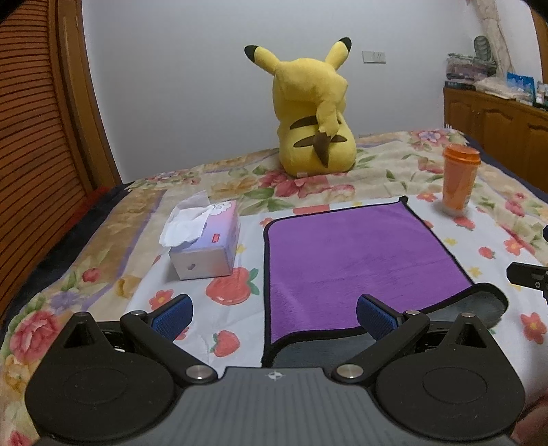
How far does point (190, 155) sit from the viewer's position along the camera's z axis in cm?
164.6

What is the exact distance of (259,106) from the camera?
1498mm

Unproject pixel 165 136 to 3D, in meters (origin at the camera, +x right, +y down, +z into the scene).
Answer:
(-0.769, -0.706, 1.553)

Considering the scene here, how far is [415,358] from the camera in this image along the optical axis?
60 millimetres

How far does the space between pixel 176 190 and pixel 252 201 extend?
1.008 ft

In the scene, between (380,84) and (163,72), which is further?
(380,84)

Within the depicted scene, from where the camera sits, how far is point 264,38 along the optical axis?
4.072 feet

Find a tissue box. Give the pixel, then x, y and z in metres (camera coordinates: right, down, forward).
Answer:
(206, 240), at (-0.104, 0.004, 0.367)

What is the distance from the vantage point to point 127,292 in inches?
15.42

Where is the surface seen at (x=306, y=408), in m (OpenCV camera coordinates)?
(0.006, 0.037, 0.047)

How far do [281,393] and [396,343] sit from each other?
1.68 inches

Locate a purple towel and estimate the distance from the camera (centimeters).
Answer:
(356, 257), 36.5 centimeters

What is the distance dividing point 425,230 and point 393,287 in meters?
0.16

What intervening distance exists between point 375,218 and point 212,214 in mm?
294

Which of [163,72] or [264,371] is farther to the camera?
[163,72]

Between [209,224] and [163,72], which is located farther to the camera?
[163,72]

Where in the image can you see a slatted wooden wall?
(34, 137)

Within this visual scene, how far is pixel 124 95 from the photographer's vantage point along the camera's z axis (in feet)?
4.40

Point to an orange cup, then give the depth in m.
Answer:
(459, 178), 0.376 m

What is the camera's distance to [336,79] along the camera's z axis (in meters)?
0.57

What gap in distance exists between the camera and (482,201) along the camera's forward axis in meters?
0.47

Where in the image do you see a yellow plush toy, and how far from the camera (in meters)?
[312,113], 0.640 meters
